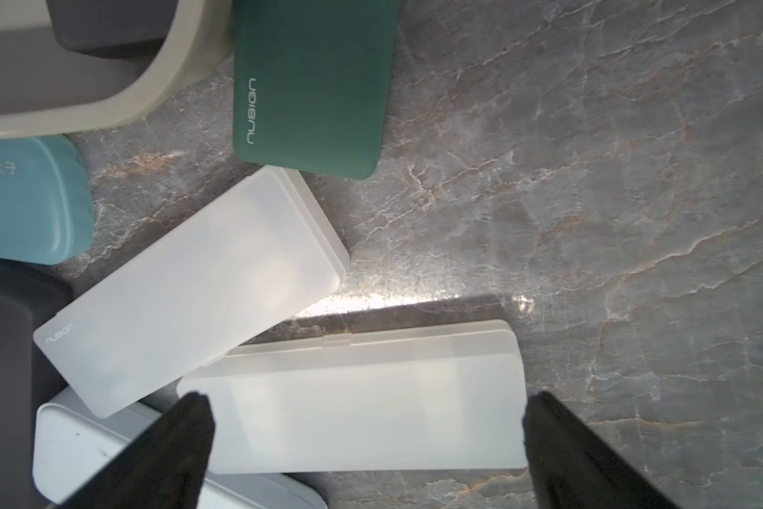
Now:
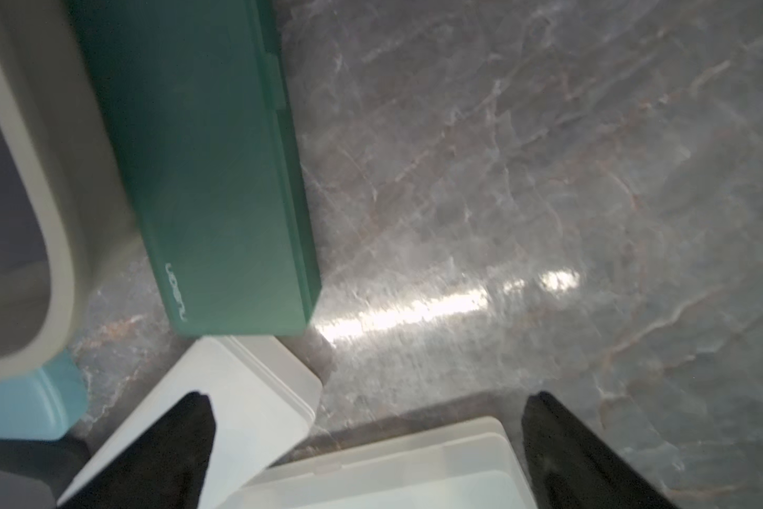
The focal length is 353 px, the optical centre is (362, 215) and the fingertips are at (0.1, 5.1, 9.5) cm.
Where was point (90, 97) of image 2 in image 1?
out of view
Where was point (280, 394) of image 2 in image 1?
[321, 245]
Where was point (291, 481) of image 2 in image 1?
[296, 352]
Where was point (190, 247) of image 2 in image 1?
[280, 69]
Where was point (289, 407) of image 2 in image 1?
[328, 260]
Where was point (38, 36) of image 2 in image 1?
out of view
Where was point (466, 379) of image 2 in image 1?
[490, 279]
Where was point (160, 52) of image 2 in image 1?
out of view
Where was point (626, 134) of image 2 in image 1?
[696, 66]
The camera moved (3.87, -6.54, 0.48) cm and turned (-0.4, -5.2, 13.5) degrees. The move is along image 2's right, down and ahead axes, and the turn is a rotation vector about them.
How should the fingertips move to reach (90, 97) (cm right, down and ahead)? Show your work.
Same point in image 1: out of view, so can't triangulate
Depth ≈ 13.9 cm
Right of the camera ≈ -10.8 cm
Down from the camera ≈ -4.3 cm
Offset = (right, down, depth) - fingertips = (-10.8, -4.3, 13.9) - (0.1, 5.1, 9.5) = (-10.9, -9.4, 4.4) cm
Would the fingertips close on that exact spot? no
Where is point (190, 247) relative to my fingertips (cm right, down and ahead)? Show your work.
Same point in image 1: (280, 69)
Lens distortion: small
Without the rotation = (280, 69) rotated by (0.4, 5.2, -13.5) degrees = (281, 88)
Parallax in y = 88 - 247 = -159 px
Pixels from centre = 88 - 215 = -127 px
Depth = (focal length * move down - pixels from centre * move ahead) / parallax = (353 * (-6.54) - (-127) * 0.48) / (-159) = (-2308.62 - (-60.96)) / (-159) = -2247.66 / (-159) = 14.1 cm
Right of the camera = (x - centre x) * depth / focal length = (190 - 362) * 14.1 / 353 = -6.9 cm
Down from the camera = (y - centre y) * depth / focal length = (247 - 215) * 14.1 / 353 = 1.3 cm
Offset = (right, down, depth) - fingertips = (-6.9, 1.3, 14.1) - (0.1, 5.1, 9.5) = (-7.0, -3.8, 4.6) cm
Would the fingertips close on that exact spot? no
